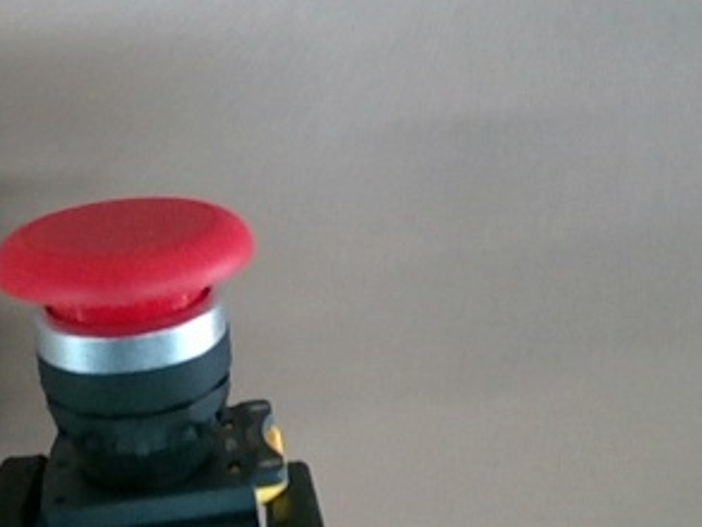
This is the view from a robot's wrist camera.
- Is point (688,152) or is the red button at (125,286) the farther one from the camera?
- That's point (688,152).
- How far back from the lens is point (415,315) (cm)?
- Depth: 27.3 cm.
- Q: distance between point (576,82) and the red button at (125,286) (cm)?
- It's about 17.6 cm.
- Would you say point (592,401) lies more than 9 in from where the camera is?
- Yes.
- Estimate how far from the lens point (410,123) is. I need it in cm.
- The camera is 25.8 cm from point (410,123).
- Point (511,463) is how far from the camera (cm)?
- Estimated at 29.3 cm.
